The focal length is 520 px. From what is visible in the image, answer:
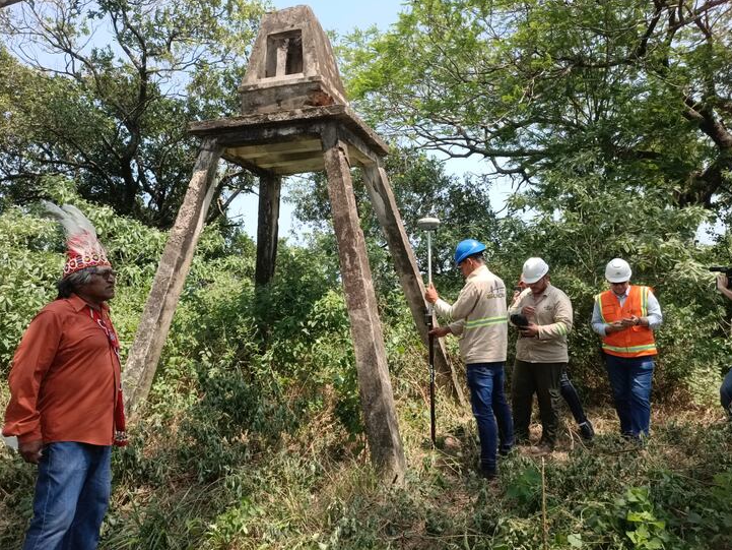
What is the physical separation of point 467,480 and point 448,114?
29.9 feet

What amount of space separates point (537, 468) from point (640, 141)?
767 centimetres

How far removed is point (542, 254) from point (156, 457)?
4.69m

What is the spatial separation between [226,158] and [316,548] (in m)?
3.63

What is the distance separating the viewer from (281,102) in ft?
15.8

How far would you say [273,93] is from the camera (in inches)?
191

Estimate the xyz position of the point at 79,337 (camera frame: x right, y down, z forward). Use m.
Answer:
(-1.51, 0.33, 2.73)

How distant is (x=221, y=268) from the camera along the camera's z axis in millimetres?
8675

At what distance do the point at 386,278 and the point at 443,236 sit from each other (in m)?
1.52

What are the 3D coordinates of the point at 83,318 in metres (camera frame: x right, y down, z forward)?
(-1.53, 0.24, 2.81)

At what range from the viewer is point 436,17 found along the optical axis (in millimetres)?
10956

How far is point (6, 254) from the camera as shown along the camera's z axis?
5912mm

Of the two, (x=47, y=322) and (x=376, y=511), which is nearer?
(x=47, y=322)

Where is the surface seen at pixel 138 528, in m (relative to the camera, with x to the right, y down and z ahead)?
(-1.45, 1.62, 3.32)

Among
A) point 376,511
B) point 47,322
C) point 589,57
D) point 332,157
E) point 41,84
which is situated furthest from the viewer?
point 41,84

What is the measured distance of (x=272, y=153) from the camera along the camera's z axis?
530cm

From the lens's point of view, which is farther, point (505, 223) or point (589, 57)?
point (589, 57)

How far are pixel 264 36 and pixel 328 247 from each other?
3.19 m

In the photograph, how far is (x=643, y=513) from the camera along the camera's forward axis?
286 cm

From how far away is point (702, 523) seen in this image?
112 inches

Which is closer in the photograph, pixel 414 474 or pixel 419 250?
pixel 414 474

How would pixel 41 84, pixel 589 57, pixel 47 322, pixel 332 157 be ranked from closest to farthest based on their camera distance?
pixel 47 322 < pixel 332 157 < pixel 589 57 < pixel 41 84

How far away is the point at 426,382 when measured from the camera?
18.8 feet
